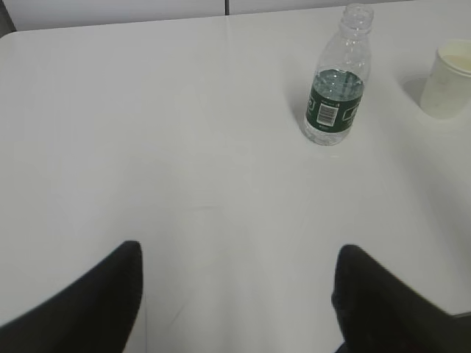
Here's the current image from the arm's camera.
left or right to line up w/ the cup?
Right!
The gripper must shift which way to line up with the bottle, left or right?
That's right.
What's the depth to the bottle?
It's 15.5 inches away.
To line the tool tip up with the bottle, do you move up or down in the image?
Should be up.
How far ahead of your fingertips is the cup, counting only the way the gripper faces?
About 14.1 inches.
